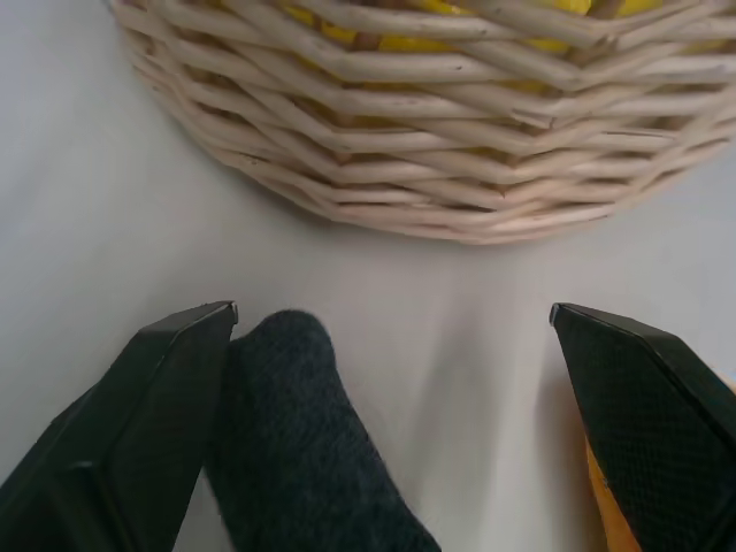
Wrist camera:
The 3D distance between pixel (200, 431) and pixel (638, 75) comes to 10 centimetres.
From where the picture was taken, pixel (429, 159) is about 10 centimetres away.
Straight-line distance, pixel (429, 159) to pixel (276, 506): 8 centimetres.
